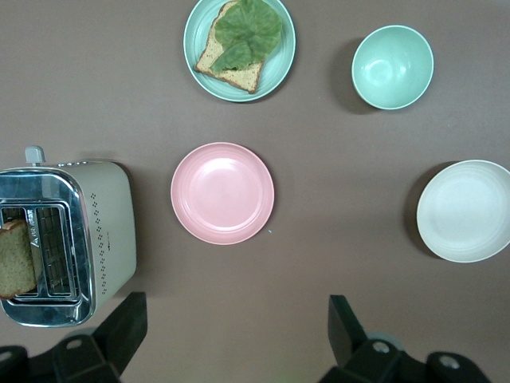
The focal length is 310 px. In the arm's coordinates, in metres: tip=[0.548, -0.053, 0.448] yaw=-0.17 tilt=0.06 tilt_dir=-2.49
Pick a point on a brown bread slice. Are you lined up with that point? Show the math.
Brown bread slice: at (17, 259)
Spot straight below the gripper: (261, 197)
Offset right in the picture ~ -0.357 m
Offset up in the picture ~ -0.062 m
Picture right, in the arm's axes = (cos(yaw), sin(yaw)) = (cos(-0.17), sin(-0.17)) = (0.986, -0.169)
Picture up, in the arm's axes = (-sin(yaw), cos(yaw)) = (0.169, 0.986)
Move = offset right * picture right + offset up * picture up = -0.357 * (0.986, -0.169) + (-0.062) * (0.169, 0.986) = (-0.362, -0.001) m
Goal = tip + move = (0.548, -0.053) + (-0.362, -0.001) = (0.186, -0.054) m
Length of the move = sqrt((-0.362)**2 + (-0.001)**2) = 0.362 m
Lined up (within 0.02 m)? 0.362 >= 0.02, so no
